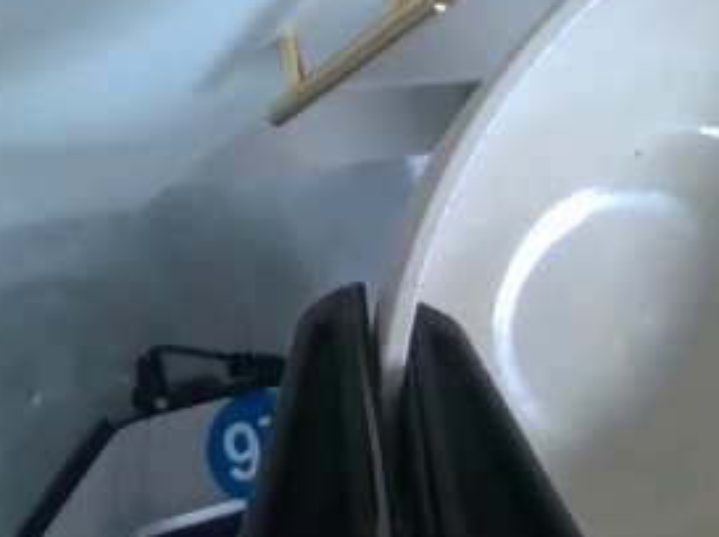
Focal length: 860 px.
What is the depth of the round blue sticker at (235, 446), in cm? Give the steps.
Physical span: about 8.3 cm
Edge pixels: (226, 492), (248, 392)
Span in the image = sqrt((248 - 226)^2 + (492 - 392)^2) = 102 px
Depth = focal length * physical span / span in the image = 860 * 8.3 / 102 = 70.0 cm
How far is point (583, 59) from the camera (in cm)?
12.3
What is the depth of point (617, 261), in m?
0.16
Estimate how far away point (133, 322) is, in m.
0.92
